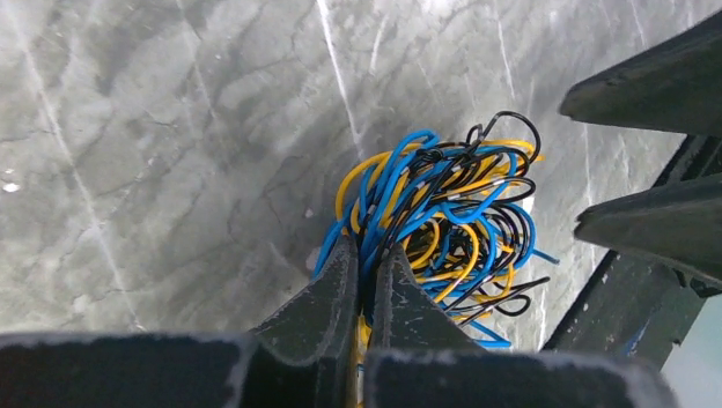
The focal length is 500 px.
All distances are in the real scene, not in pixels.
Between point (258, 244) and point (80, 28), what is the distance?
0.235 ft

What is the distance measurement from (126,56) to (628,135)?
0.241 metres

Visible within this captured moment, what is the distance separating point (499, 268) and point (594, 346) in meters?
0.154

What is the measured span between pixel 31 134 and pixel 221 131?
4.3 cm

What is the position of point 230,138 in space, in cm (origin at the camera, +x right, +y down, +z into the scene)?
(-3.6, -1.8, 14.2)

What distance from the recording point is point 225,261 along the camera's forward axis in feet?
0.485

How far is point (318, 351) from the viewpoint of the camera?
0.234 ft

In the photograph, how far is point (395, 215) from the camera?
0.133 metres

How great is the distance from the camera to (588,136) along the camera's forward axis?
9.31 inches

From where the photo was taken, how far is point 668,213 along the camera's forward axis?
0.396 feet

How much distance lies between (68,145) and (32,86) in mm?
15

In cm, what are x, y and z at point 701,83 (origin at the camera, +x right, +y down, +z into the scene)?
(10.7, -3.8, 14.7)

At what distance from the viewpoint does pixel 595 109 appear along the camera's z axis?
0.162 m

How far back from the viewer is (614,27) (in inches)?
9.14

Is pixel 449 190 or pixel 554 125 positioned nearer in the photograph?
pixel 449 190

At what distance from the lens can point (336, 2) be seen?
0.151 m

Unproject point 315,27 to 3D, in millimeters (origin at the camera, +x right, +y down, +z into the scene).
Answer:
(-13, -53, 149)

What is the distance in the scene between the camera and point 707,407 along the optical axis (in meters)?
0.395

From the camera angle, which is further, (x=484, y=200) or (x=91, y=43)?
(x=484, y=200)

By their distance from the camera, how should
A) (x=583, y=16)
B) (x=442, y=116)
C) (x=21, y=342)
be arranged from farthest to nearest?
1. (x=583, y=16)
2. (x=442, y=116)
3. (x=21, y=342)

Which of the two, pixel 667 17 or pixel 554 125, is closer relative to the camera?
pixel 554 125

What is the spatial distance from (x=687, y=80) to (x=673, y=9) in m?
0.152

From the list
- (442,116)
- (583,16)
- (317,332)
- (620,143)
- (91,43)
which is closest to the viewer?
(317,332)
